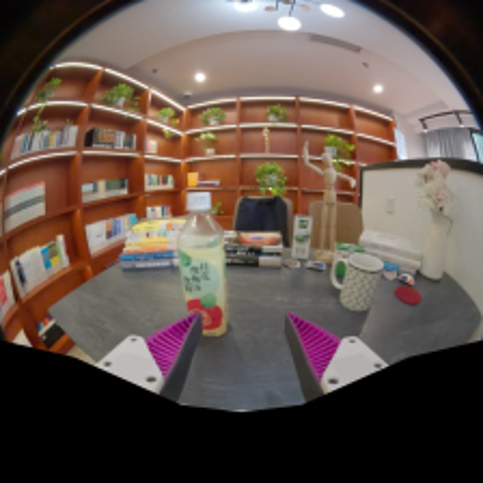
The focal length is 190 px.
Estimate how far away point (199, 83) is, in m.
1.72
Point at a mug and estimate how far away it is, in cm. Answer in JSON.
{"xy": [359, 279], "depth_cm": 31.7}
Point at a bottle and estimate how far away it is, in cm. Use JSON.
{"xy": [201, 277], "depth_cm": 24.9}
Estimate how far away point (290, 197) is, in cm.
234.2
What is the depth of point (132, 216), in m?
1.80
